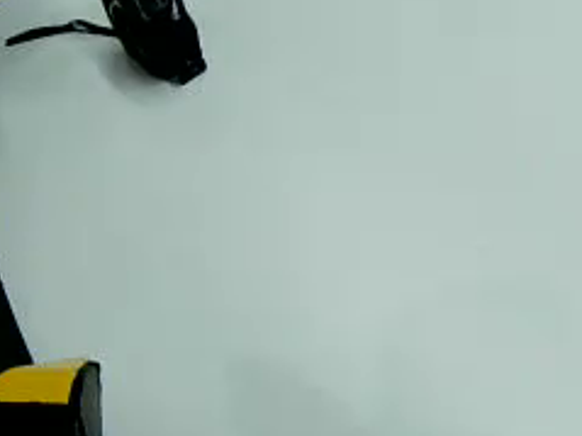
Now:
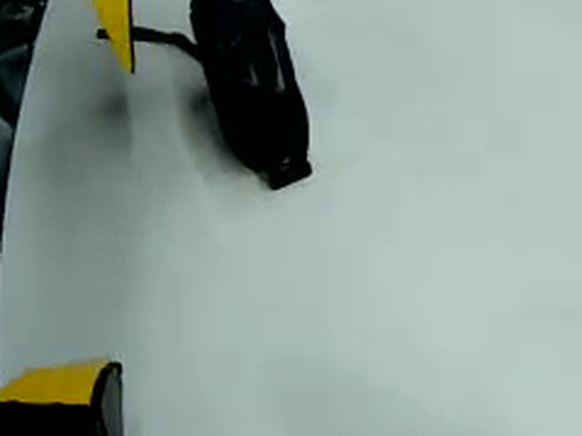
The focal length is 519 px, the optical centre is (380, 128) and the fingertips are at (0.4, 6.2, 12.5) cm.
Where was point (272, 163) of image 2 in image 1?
[179, 69]
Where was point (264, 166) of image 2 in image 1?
[173, 73]
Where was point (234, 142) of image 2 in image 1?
[148, 64]
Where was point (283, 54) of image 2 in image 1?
out of view
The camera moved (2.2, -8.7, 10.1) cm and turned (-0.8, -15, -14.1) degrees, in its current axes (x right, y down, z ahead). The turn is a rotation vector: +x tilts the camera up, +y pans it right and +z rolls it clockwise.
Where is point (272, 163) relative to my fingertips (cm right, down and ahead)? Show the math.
Same point in image 1: (179, 69)
Lens distortion: too large to triangulate
Depth by eye ≈ 26.4 cm
Right of the camera = (x − centre x) × depth ÷ focal length = (272 − 380) × 26.4 ÷ 519 = -5.5 cm
Down from the camera = (y − centre y) × depth ÷ focal length = (163 − 128) × 26.4 ÷ 519 = 1.8 cm
From the fingertips = (right, down, depth) − fingertips = (-5.5, 1.8, 26.4) − (0.4, 6.2, 12.5) = (-5.9, -4.4, 13.9) cm
Between the fingers? no
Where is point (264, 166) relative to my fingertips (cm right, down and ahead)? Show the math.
Same point in image 1: (173, 73)
Lens distortion: too large to triangulate
Depth by eye ≈ 26.6 cm
Right of the camera ≈ -6.1 cm
Down from the camera ≈ 2.0 cm
From the fingertips = (right, down, depth) − fingertips = (-6.1, 2.0, 26.6) − (0.4, 6.2, 12.5) = (-6.5, -4.2, 14.1) cm
Between the fingers? no
